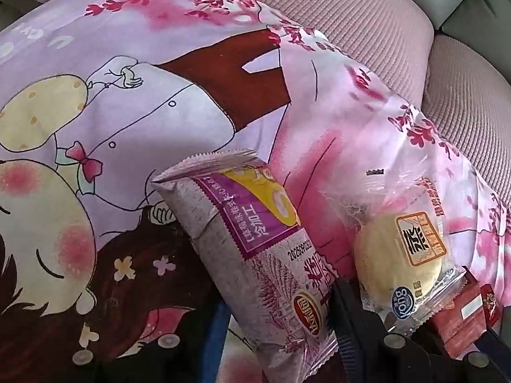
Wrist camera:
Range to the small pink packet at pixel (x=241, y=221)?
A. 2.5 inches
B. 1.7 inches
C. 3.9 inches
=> C
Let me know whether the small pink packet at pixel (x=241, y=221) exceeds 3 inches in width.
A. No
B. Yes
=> A
